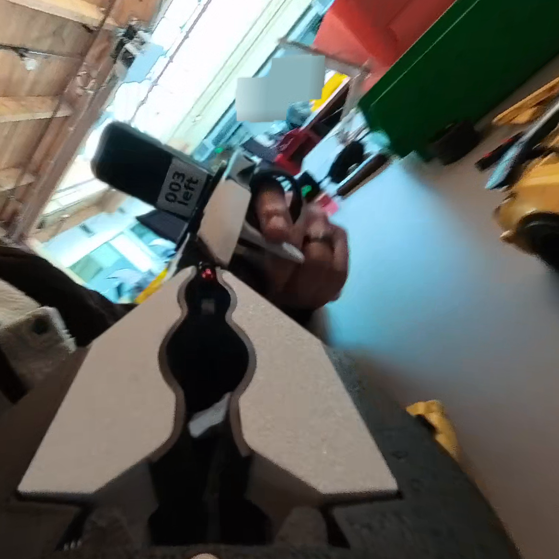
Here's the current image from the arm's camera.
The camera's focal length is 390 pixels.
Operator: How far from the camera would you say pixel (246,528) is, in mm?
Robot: It's about 207 millimeters away.
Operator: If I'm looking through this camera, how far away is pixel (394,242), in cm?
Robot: It's 42.7 centimeters away.
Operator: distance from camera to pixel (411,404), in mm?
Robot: The camera is 233 millimeters from pixel (411,404).
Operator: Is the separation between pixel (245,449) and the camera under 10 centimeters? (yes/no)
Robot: Yes.
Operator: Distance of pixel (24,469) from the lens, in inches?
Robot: About 2.3 inches from the camera.
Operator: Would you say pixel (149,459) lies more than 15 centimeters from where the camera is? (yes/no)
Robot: No.
